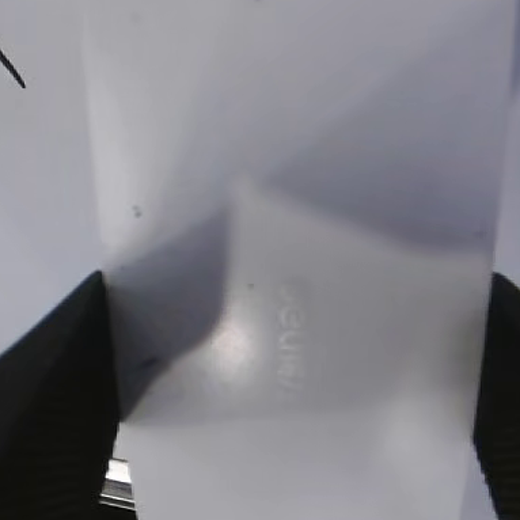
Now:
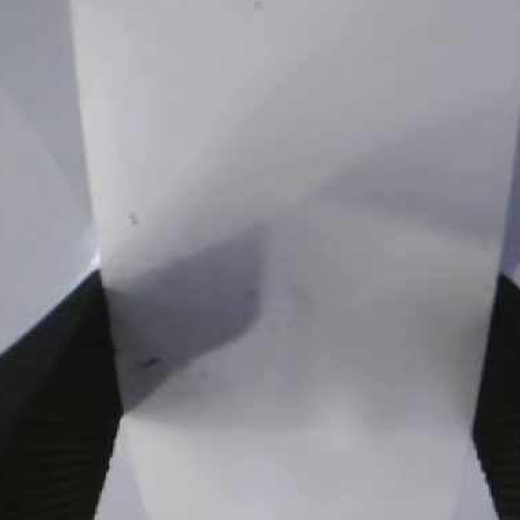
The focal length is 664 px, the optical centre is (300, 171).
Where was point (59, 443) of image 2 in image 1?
on the gripper
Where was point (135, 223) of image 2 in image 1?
moved
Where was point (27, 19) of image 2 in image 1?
out of view
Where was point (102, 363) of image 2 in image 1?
on the gripper
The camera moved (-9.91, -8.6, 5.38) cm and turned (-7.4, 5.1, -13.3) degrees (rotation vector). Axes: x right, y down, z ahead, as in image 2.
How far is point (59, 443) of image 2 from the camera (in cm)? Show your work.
In image 1: it moves with the camera, so can't triangulate
Estimated depth ≈ 8.5 cm
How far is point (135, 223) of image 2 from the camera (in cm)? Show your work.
In image 1: it moved, so can't triangulate
Estimated depth ≈ 10.0 cm
